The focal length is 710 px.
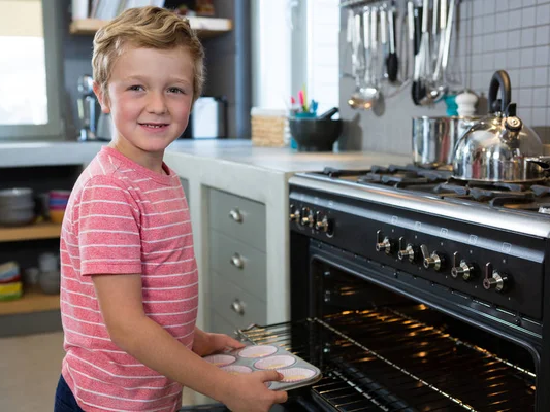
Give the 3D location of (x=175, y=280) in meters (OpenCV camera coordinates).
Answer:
(-0.14, 0.11, 1.01)

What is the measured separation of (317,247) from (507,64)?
686 mm

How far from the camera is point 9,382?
2589 millimetres

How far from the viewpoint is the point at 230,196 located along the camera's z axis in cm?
212

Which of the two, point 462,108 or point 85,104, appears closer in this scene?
point 462,108

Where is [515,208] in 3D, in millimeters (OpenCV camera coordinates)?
(348, 4, 1033)

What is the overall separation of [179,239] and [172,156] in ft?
5.36

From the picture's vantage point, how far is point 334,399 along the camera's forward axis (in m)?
1.30

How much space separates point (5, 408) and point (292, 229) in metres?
1.32

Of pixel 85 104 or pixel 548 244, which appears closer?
pixel 548 244

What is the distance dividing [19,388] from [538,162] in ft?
6.56

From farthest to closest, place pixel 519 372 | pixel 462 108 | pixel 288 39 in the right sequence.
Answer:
pixel 288 39, pixel 462 108, pixel 519 372

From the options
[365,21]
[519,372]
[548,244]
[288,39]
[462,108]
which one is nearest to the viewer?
[548,244]

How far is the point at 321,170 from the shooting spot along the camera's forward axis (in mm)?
1740

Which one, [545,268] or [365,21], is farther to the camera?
[365,21]

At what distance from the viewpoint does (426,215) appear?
118 cm

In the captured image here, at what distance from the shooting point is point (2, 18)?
3.34 m

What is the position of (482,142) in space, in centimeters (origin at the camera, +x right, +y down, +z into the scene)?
(39, -12, 135)

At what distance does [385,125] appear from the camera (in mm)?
2343

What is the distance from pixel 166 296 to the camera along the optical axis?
1.01m

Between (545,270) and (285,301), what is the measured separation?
0.88 metres

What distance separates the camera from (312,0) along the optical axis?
2890 mm

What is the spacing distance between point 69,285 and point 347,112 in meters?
1.71
